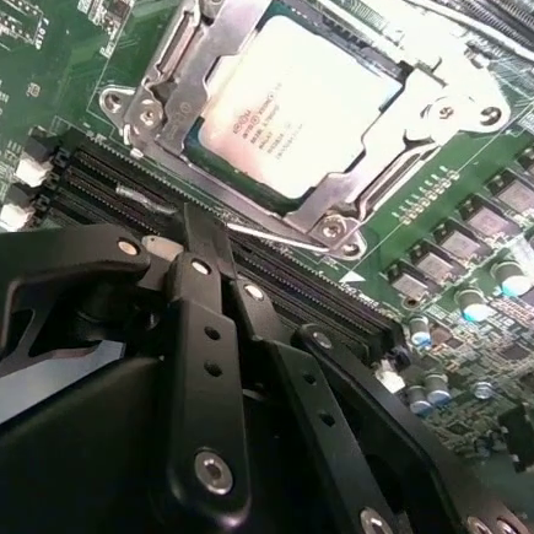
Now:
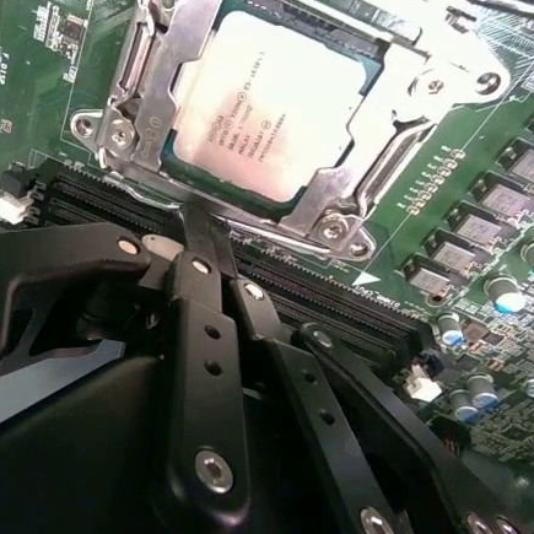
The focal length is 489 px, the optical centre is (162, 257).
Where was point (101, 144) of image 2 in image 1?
[127, 121]
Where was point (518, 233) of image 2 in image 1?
[492, 252]
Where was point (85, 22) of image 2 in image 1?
[131, 2]
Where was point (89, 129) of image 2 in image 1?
[116, 104]
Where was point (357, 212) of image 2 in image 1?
[356, 216]
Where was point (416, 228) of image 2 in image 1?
[405, 237]
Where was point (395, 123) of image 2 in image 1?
[405, 140]
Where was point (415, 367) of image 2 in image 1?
[384, 362]
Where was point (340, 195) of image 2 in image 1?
[344, 199]
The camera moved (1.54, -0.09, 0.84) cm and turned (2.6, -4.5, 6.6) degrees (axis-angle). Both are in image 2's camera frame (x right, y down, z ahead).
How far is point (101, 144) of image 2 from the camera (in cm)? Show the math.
In image 1: (127, 121)
Lens distortion: small
Without the rotation = (127, 121) rotated by (-2.6, 4.5, -6.6) degrees = (152, 148)
Parallax in x = 152 - 101 = 51 px
Pixels from centre = 152 - 162 = -10 px
Depth = (focal length * move right - pixels from centre * move ahead) / parallax = (489 * 1.54 - (-10) * 0.84) / 51 = (753.06 - (-8.4)) / 51 = 761.46 / 51 = 14.9 cm
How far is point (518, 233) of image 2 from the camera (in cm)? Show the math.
In image 1: (492, 252)
Lens distortion: too large to triangulate
Depth by eye: about 14.0 cm
